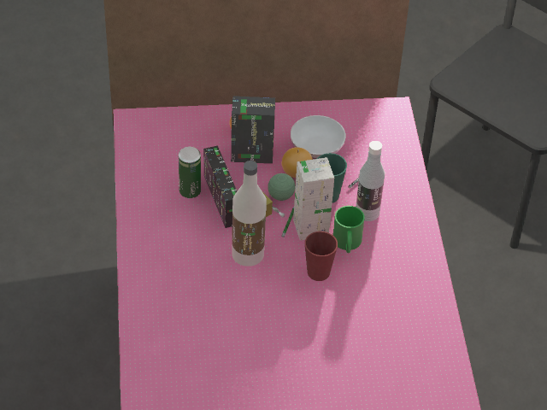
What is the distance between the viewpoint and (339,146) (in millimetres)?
3507

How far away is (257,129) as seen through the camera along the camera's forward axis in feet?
11.151

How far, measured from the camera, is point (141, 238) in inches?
130.26

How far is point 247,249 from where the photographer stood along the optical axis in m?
3.218

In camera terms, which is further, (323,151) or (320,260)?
(323,151)

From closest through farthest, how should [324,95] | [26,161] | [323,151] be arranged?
[323,151]
[324,95]
[26,161]

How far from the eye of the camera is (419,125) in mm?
4842

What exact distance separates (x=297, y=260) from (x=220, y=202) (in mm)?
236

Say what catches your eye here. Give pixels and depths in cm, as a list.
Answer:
- ball [281,186]: 335.7 cm

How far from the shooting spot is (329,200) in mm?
3236

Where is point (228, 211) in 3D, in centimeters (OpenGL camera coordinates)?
(-10.6, -1.5, -329.7)

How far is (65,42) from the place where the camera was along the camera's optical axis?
5071 mm

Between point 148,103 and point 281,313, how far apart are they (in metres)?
0.924

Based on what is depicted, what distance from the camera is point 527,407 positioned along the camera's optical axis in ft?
13.348

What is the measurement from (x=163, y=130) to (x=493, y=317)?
4.321ft

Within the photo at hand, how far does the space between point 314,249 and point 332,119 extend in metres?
0.448

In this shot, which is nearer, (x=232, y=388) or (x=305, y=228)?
(x=232, y=388)

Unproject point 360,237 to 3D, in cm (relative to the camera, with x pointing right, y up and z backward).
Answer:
(20.5, -7.8, -329.3)
